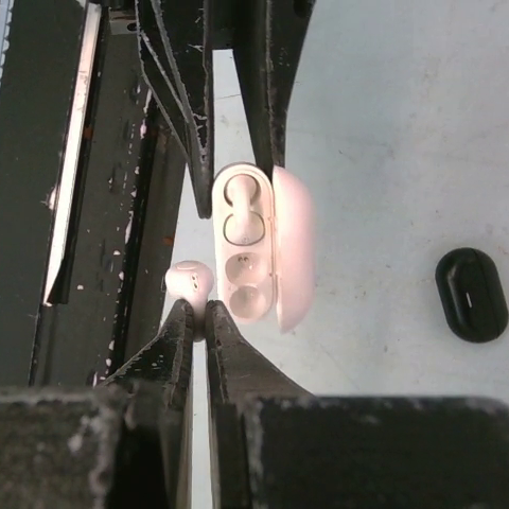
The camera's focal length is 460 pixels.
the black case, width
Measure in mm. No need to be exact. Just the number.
40
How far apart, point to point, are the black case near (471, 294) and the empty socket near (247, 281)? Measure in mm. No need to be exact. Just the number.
207
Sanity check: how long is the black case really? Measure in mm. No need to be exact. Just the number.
65
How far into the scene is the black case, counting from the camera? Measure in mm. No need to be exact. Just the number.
307
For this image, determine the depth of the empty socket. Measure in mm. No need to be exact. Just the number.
182
